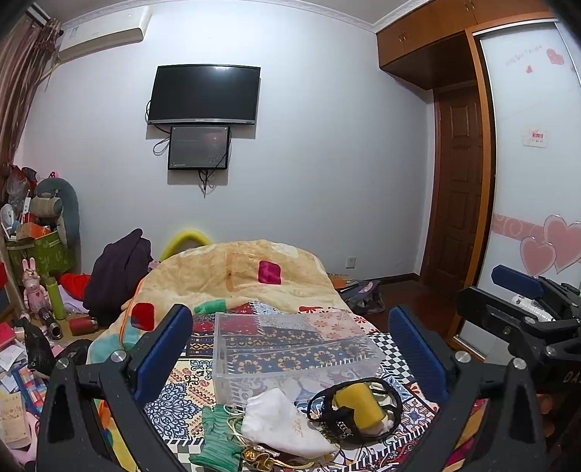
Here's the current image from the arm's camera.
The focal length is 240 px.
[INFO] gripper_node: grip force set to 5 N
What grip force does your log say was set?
5 N
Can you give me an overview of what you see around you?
I'm in a room with pale walls, an air conditioner up high and a dark wooden door on the right. In front of me is a bed with patterned covers, holding a clear plastic bin, some cloths and a yellow block with black straps. Assorted clutter, including a pink toy rabbit, is piled on the left.
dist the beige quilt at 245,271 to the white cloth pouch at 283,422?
62.2 cm
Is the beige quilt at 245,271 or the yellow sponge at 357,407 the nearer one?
the yellow sponge
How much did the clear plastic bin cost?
I can't tell that from the image.
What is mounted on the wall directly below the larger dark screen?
A smaller dark screen is mounted just below it.
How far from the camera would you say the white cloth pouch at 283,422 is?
20.3 cm
